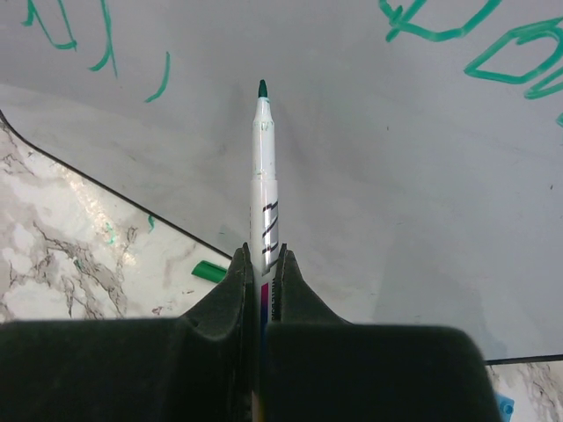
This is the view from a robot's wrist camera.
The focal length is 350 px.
Point (383, 244) or point (259, 147): which one is farther away from the camera?
=> point (383, 244)
Can you tell how far point (66, 85) is from the camera?
=> approx. 0.204m
Estimate the distance from the camera to point (79, 289).
=> approx. 0.286m
From where this photo was taken, how far away is point (98, 29)?
=> approx. 0.154m
Which one's further back, point (204, 47) or point (160, 301)?
=> point (160, 301)
